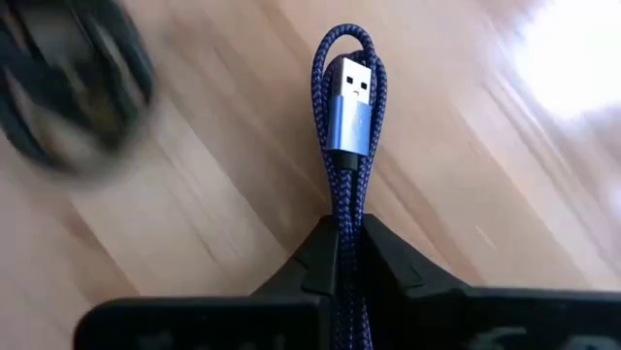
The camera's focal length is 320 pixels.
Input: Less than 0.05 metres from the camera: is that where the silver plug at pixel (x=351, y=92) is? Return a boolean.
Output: False
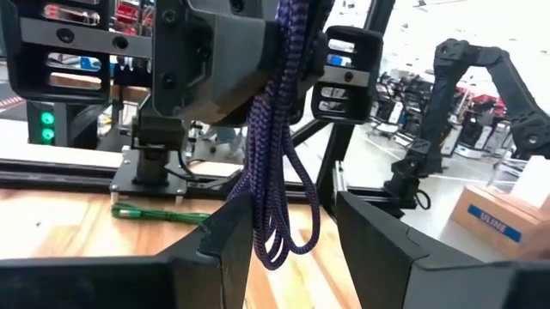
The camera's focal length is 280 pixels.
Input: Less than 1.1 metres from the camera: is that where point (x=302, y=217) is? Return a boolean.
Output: True
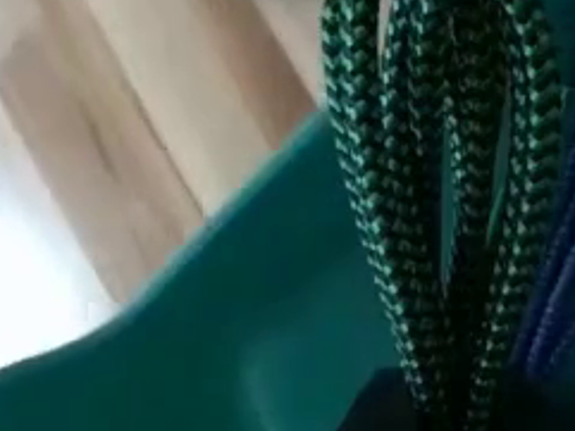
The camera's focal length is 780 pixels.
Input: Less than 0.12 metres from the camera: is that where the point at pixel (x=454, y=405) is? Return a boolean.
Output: True
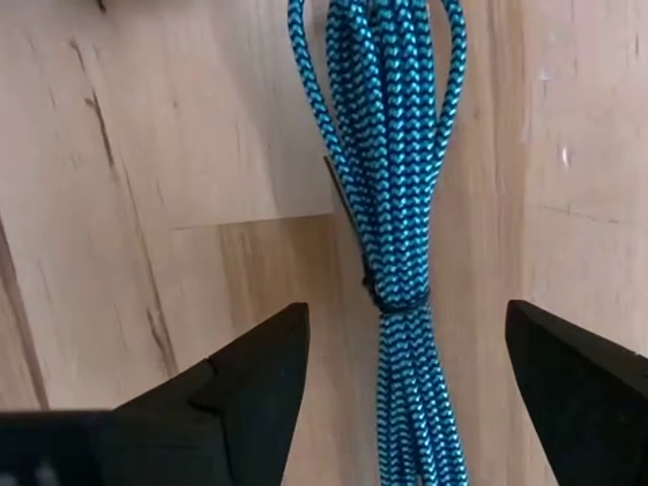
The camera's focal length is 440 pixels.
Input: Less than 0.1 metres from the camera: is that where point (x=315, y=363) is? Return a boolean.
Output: False
